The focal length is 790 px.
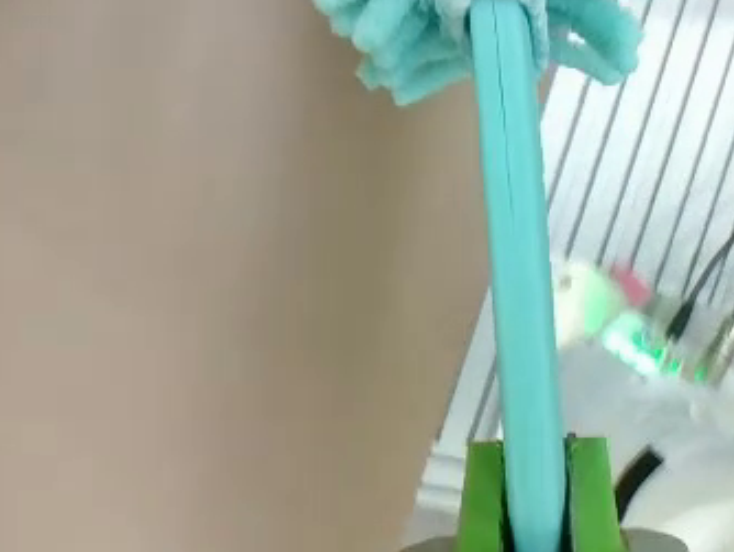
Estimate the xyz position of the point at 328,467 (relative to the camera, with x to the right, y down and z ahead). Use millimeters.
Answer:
(-27, 125, 512)

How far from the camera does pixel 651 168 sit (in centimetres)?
63.5

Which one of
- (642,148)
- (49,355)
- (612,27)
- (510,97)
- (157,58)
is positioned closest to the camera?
(510,97)

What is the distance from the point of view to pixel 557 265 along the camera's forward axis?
2.121 ft

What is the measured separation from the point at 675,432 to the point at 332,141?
0.997 ft

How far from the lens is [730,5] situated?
0.611 meters

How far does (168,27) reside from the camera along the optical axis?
0.436 m

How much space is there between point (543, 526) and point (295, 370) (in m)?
0.383

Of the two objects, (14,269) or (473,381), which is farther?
(473,381)

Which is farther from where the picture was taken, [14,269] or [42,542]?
[42,542]

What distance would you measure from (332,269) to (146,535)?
22.3cm

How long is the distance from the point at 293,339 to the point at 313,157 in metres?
0.112

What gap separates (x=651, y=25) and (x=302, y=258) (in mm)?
362

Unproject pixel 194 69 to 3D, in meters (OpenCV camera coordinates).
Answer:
(-0.102, -0.118, 0.444)

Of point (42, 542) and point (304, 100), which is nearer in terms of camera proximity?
point (304, 100)

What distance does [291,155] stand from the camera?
0.462 metres

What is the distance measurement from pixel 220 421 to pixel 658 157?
413mm

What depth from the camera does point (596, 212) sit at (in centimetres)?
64.0

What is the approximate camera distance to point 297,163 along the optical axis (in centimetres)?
46.4

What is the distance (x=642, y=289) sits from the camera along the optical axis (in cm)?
64.9

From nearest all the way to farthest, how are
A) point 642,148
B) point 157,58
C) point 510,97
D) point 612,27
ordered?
point 510,97
point 612,27
point 157,58
point 642,148

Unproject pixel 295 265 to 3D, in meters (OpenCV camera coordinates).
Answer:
(-0.043, -0.007, 0.479)

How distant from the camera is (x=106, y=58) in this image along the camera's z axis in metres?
0.436
